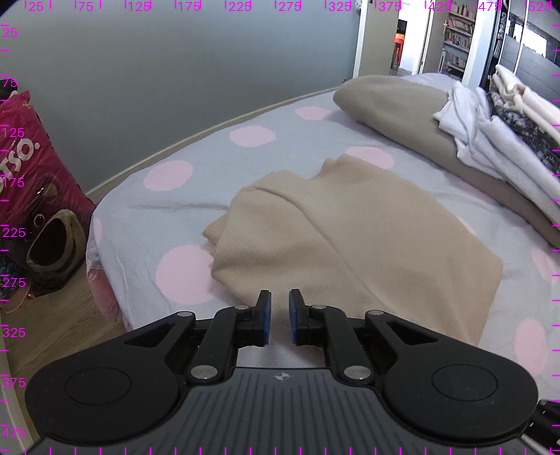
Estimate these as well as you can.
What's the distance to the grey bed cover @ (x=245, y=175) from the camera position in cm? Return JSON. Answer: {"answer_cm": 32.9}
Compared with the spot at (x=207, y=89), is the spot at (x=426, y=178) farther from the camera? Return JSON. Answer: {"answer": false}
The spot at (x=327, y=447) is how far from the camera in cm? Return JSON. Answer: {"answer_cm": 3.5}
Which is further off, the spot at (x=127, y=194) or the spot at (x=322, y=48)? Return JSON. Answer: {"answer": "spot at (x=322, y=48)"}
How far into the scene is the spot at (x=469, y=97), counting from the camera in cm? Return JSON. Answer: {"answer_cm": 34.8}
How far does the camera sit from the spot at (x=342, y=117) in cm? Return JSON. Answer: {"answer_cm": 45.9}
